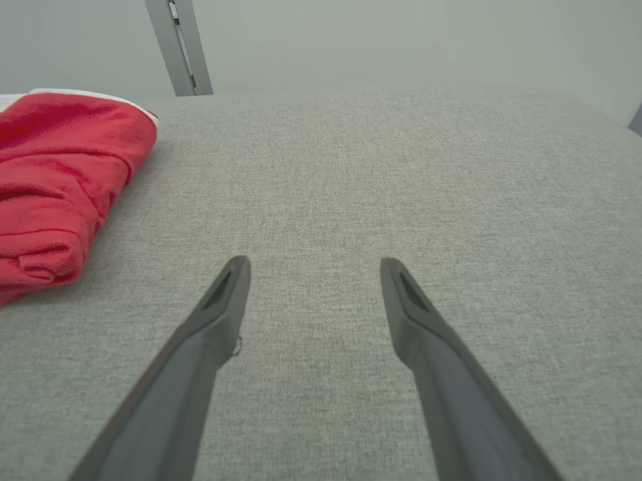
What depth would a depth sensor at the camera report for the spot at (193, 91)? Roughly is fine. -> About 647mm.
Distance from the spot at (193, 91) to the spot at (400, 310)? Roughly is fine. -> That's roughly 700mm.
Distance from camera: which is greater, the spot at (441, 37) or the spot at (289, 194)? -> The spot at (441, 37) is further away.
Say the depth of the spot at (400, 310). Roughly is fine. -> About 87mm.
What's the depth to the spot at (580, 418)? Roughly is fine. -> It's 129mm away.
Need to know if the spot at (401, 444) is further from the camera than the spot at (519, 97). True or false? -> False
